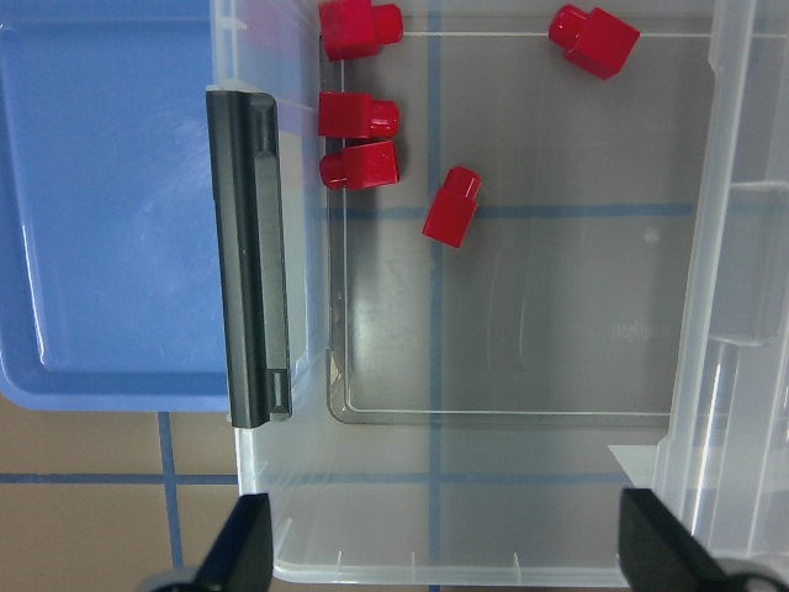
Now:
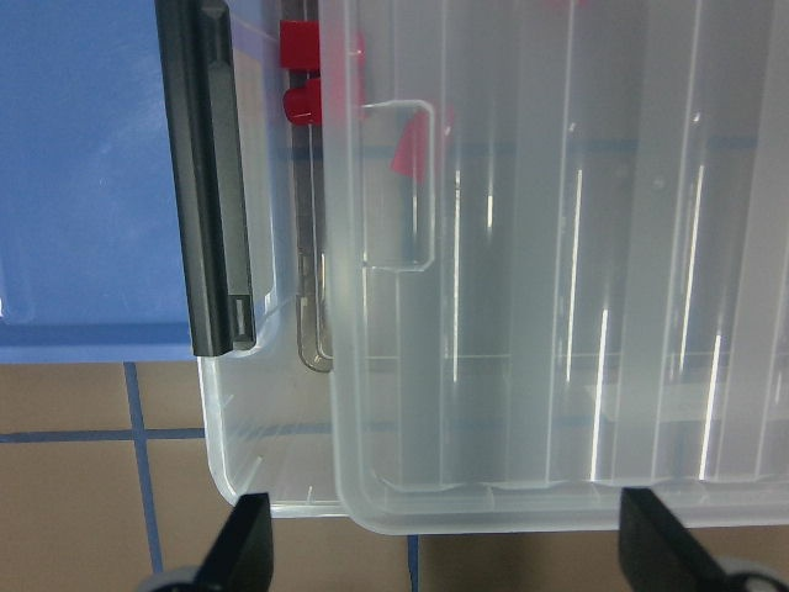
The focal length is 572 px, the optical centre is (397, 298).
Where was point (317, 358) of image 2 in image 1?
[344, 409]
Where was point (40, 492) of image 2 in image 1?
[72, 532]
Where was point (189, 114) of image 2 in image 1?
[236, 201]
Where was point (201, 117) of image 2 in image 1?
[247, 204]
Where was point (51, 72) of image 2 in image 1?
[99, 133]
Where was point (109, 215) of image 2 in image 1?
[148, 269]
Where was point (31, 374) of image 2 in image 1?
[69, 418]
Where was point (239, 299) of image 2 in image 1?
[277, 372]
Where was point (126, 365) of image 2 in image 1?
[160, 414]
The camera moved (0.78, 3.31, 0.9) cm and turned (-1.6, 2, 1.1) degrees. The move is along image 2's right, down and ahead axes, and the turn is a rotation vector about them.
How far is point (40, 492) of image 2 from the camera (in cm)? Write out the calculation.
Same point in image 1: (72, 532)
Lens distortion: small
Corrected for the turn = (72, 532) rotated by (1.6, -2, -1.1) degrees = (53, 525)
Parallax in y = 525 − 492 = 33 px
Pixels from centre = 525 − 298 = 227 px
Depth = (focal length × move down − pixels from centre × move ahead) / parallax = (572 × 3.31 − 227 × 0.9) / 33 = (1893.32 − 204.3) / 33 = 1689.02 / 33 = 51.2 cm
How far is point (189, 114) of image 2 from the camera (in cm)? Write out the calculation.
Same point in image 1: (236, 201)
Lens distortion: small
Corrected for the turn = (236, 201) rotated by (1.6, -2, -1.1) degrees = (211, 187)
Parallax in y = 187 − 114 = 73 px
Pixels from centre = 187 − 298 = -111 px
Depth = (focal length × move down − pixels from centre × move ahead) / parallax = (572 × 3.31 − (-111) × 0.9) / 73 = (1893.32 − (-99.9)) / 73 = 1993.22 / 73 = 27.3 cm
